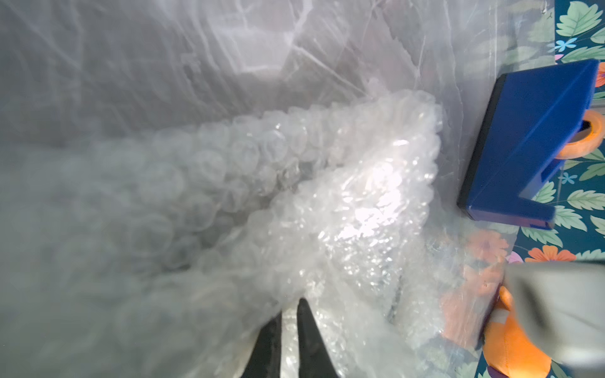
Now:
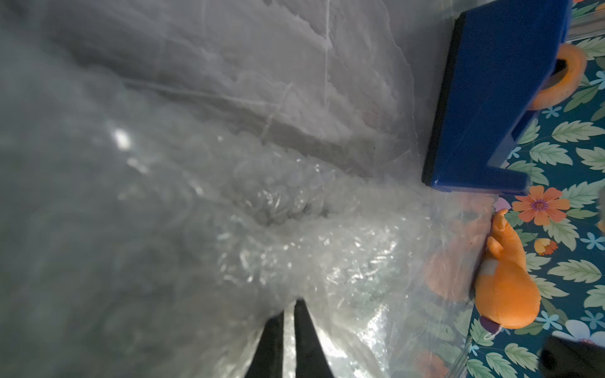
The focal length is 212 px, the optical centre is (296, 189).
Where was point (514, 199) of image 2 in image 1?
[527, 256]
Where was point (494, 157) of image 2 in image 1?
[525, 191]
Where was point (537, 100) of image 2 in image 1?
[564, 151]
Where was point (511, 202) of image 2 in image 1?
[524, 258]
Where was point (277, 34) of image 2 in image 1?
[394, 61]
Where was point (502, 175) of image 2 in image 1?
[532, 206]
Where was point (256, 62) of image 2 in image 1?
[380, 76]
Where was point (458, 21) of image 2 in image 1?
[499, 80]
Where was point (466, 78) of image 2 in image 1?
[504, 124]
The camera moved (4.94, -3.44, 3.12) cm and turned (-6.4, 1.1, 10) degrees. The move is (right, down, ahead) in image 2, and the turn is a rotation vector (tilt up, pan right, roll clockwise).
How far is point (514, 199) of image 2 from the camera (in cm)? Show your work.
Match in image 1: (527, 256)
Lens distortion: small
Without the rotation = (527, 256) rotated by (6.4, -1.1, -10) degrees = (520, 191)
Disparity in y = 191 - 199 = -8 px, too small to triangulate
Depth by eye: about 54.0 cm
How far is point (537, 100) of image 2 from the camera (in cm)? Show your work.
Match in image 1: (564, 151)
Lens distortion: small, but non-square pixels can throw off triangulation
Depth by eye: about 16.9 cm
